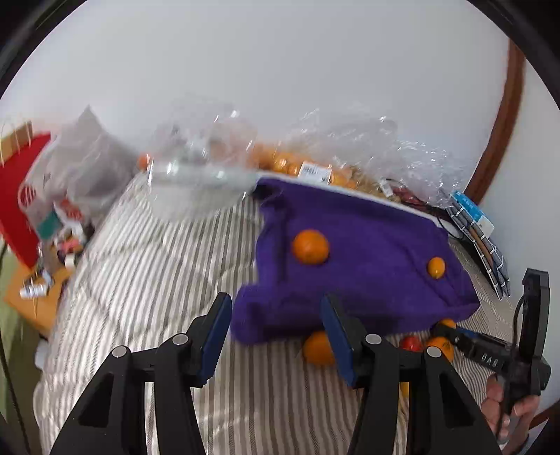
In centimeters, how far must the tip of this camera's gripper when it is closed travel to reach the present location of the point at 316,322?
5.8

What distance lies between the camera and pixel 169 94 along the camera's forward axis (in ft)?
1.07

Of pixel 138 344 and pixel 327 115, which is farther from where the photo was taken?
pixel 327 115

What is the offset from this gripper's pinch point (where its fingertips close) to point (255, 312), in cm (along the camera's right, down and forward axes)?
(-1.6, 1.8, 2.6)

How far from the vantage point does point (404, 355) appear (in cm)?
6.5

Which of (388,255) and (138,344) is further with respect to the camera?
(388,255)

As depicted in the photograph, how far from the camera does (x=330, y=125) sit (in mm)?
397

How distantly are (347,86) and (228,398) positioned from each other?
0.54m

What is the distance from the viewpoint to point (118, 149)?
0.38m

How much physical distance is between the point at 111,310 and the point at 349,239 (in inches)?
11.98

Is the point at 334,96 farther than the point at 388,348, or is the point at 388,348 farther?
the point at 334,96

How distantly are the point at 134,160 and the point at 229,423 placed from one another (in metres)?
0.54

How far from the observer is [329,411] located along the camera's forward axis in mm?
135

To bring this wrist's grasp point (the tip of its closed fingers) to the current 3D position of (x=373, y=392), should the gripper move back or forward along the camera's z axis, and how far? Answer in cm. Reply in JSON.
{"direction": "back", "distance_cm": 8.2}

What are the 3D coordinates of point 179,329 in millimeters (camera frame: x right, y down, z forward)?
(-85, 75, 163)

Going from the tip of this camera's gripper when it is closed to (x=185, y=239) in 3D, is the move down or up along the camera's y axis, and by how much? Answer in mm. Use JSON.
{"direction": "up", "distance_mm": 39}

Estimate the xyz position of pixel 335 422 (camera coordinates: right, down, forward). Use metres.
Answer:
(0.049, 0.148, 0.127)

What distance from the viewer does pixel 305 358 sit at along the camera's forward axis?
16.9 cm

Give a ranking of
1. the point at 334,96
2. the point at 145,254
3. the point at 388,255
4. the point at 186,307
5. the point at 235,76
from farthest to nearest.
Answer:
the point at 334,96 → the point at 235,76 → the point at 388,255 → the point at 145,254 → the point at 186,307

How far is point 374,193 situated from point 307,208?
16.9 cm

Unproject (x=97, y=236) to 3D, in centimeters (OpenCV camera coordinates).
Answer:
(-23.0, -0.7, 20.6)

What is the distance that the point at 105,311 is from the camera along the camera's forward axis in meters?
0.15

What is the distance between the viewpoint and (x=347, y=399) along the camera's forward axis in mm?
143

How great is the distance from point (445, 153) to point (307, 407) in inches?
27.38

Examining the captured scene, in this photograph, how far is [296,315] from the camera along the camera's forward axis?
0.16m

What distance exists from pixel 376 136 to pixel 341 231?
28.1cm

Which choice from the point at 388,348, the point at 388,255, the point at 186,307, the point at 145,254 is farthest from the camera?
the point at 388,255
